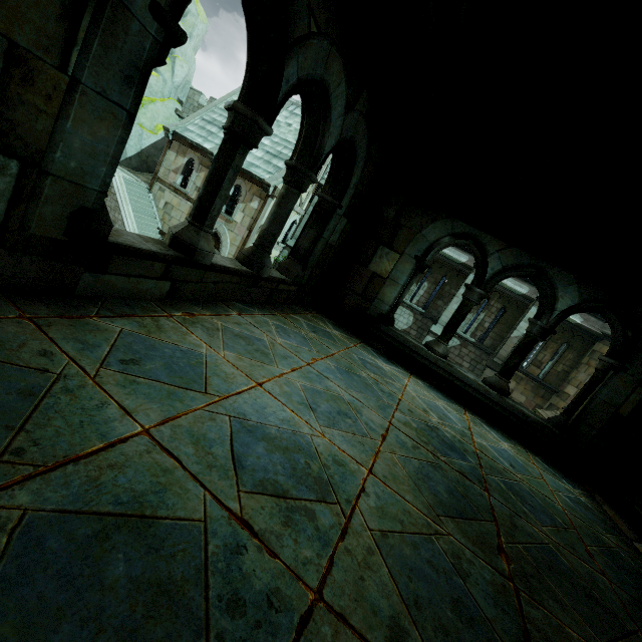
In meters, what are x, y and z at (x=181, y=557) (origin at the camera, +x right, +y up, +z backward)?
(-0.41, -0.70, -0.95)

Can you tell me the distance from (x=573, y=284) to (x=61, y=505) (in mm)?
5340

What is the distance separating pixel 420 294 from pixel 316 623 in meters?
20.1

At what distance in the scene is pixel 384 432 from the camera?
97.0 inches

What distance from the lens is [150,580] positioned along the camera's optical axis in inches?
33.9

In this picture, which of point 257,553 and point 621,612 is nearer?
point 257,553

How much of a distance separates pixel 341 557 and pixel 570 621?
4.45ft

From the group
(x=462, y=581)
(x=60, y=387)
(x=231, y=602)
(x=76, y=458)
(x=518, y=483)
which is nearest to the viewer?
(x=231, y=602)

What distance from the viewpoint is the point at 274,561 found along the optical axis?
1087 millimetres

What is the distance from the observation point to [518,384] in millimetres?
18203

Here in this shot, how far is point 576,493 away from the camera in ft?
12.1

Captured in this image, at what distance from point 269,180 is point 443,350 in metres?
15.7

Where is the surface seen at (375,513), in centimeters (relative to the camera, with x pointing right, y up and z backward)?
(27, -94, -158)

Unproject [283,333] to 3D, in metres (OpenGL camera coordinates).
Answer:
(-0.39, -0.13, -3.37)

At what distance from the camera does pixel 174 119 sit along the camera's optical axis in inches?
1005

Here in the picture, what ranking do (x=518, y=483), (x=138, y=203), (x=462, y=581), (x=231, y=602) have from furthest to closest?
(x=138, y=203) → (x=518, y=483) → (x=462, y=581) → (x=231, y=602)

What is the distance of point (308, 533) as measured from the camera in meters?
1.26

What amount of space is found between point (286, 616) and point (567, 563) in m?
2.20

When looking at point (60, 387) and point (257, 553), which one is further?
point (60, 387)

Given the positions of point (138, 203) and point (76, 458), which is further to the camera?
point (138, 203)

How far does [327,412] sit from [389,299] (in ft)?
10.3

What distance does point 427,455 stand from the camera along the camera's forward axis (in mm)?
2494

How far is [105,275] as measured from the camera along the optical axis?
2.03 meters
